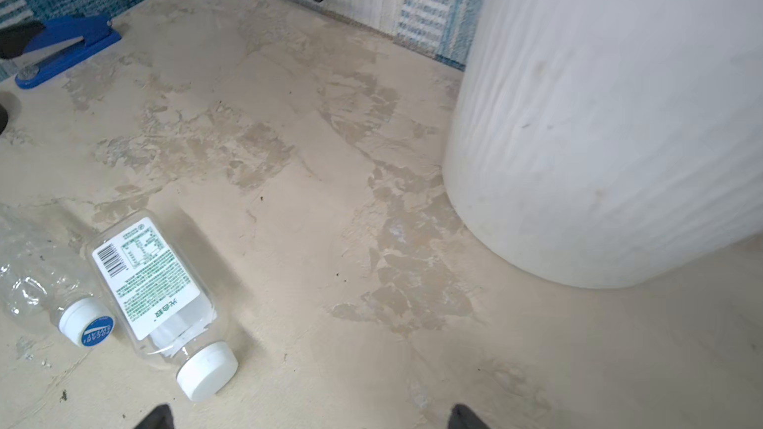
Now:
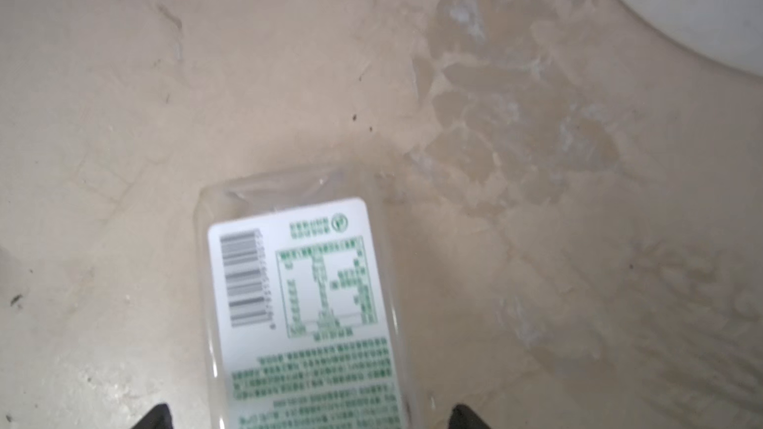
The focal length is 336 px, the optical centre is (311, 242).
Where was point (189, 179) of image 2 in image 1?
[248, 295]
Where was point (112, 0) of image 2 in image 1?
[224, 204]
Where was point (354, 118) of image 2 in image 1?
[337, 274]
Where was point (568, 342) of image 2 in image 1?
[443, 408]
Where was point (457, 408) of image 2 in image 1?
on the gripper
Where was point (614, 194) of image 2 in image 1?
[470, 329]
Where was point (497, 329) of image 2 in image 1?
[404, 396]
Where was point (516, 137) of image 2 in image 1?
[419, 294]
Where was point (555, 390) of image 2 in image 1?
out of view
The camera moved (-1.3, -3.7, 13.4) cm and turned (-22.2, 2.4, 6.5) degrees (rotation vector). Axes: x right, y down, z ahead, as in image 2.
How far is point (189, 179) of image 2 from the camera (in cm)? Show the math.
Match in image 1: (248, 295)
Lens distortion: small
Corrected for the turn = (248, 295) rotated by (22.2, -2.4, -6.5) degrees = (231, 171)
Disparity in x = 231 − 189 = 42 px
Pixels from centre = 231 − 311 = -80 px
Depth = (focal length × move right − pixels from centre × move ahead) / disparity = (336 × (-1.3) − (-80) × 13.4) / 42 = (-436.8 − (-1072)) / 42 = 635.2 / 42 = 15.1 cm
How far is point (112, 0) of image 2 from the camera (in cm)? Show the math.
Match in image 1: (224, 204)
Lens distortion: small, but non-square pixels can throw off triangulation
Depth ≈ 17.0 cm
